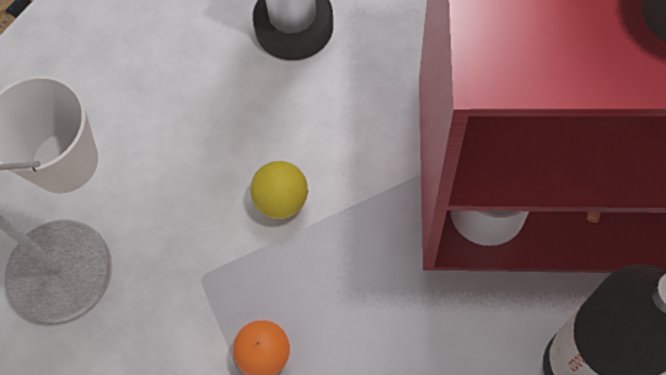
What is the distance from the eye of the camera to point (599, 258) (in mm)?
969

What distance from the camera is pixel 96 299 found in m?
0.975

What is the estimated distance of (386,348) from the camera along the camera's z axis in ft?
3.124

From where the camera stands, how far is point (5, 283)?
98.6 centimetres

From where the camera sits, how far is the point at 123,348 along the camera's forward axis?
964mm

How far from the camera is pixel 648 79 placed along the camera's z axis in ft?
2.014

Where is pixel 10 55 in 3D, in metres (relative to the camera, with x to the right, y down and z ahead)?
(-0.433, -0.176, 1.118)

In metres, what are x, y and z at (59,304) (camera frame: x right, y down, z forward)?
(-0.315, 0.134, 0.972)

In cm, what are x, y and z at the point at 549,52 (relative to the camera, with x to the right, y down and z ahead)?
(15.9, -9.9, 62.5)

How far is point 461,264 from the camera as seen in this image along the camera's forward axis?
0.972 meters

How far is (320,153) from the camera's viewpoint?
104.5 centimetres

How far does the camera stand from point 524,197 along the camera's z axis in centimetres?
79.2
